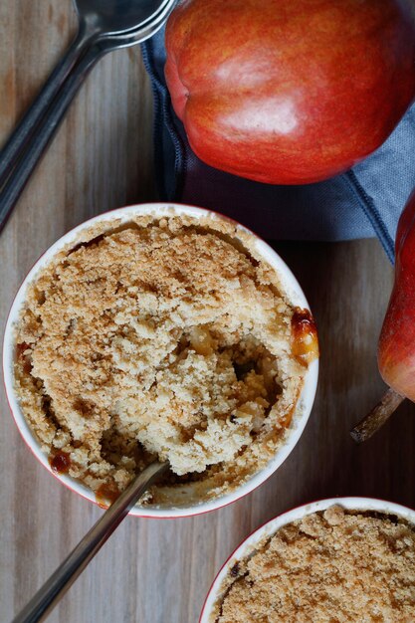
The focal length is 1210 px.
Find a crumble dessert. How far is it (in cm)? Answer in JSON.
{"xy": [161, 356], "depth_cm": 37.4}
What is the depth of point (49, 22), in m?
0.414
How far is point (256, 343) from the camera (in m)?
0.389
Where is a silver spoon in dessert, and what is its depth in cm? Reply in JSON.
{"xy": [88, 547], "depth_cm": 35.0}
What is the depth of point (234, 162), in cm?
37.5
